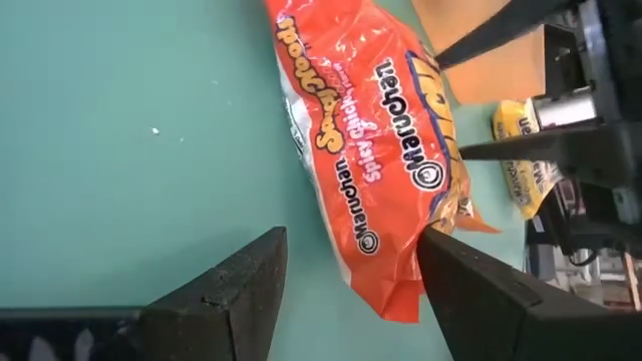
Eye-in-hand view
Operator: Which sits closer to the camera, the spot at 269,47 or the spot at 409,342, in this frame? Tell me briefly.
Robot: The spot at 269,47, by the look of it.
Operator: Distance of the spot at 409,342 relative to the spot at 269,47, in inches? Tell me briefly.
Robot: 7in
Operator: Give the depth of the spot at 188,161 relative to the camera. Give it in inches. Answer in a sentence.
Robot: I'd say 4in.
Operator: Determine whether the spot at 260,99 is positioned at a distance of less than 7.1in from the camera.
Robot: yep
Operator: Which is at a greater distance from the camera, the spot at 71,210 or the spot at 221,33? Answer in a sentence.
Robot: My answer is the spot at 221,33.
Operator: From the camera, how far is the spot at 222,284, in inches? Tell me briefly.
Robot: Depth: 3in.
